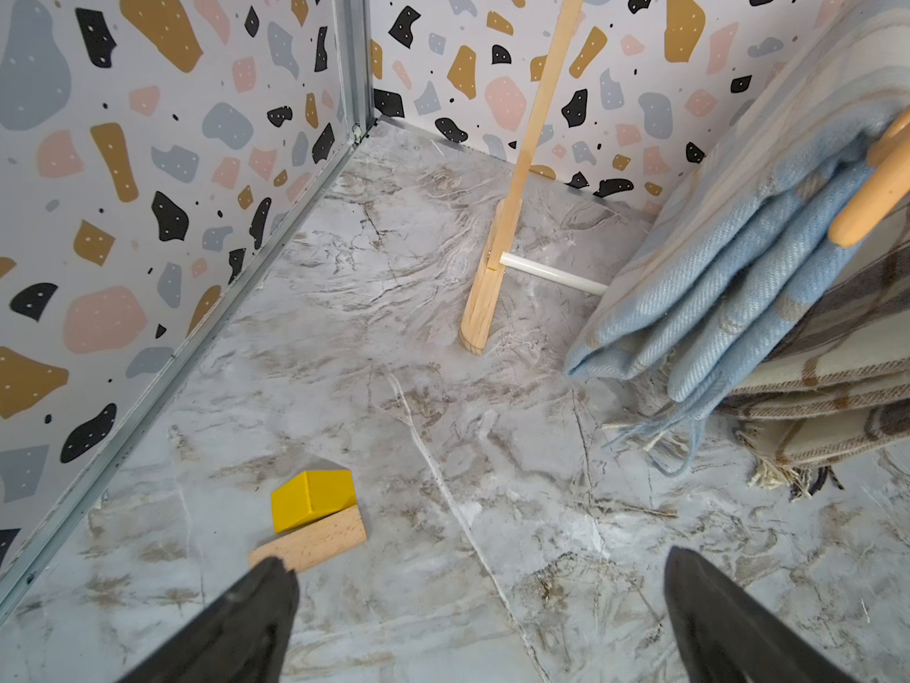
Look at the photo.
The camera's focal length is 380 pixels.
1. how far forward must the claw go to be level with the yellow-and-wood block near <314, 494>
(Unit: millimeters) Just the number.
138
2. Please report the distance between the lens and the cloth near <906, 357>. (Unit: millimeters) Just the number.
235
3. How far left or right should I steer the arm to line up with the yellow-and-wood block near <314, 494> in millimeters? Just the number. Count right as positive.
-117
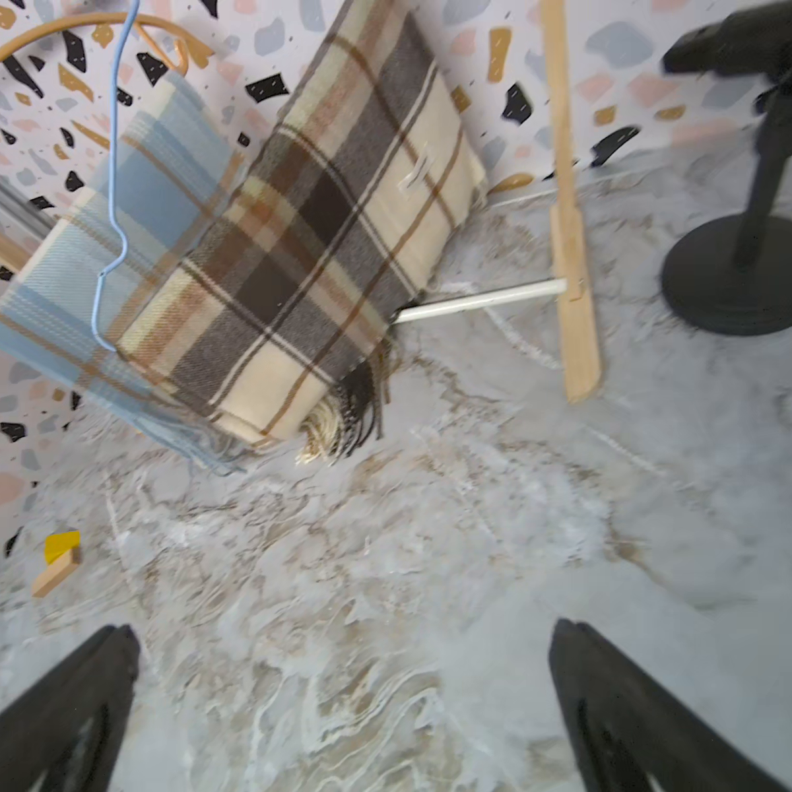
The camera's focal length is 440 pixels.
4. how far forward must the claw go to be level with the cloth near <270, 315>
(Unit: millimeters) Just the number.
314
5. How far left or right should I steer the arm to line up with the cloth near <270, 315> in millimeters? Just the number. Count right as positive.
-70
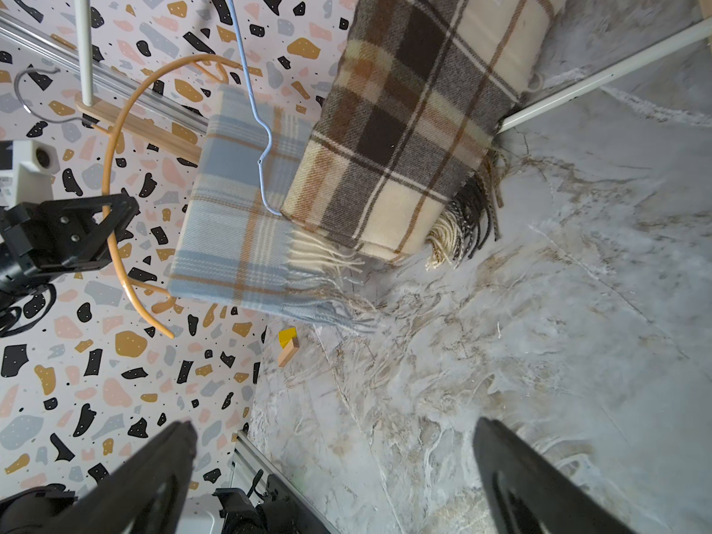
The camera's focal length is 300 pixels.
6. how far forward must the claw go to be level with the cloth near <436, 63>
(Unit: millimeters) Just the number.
286
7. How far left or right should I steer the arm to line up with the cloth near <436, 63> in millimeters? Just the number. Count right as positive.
+96
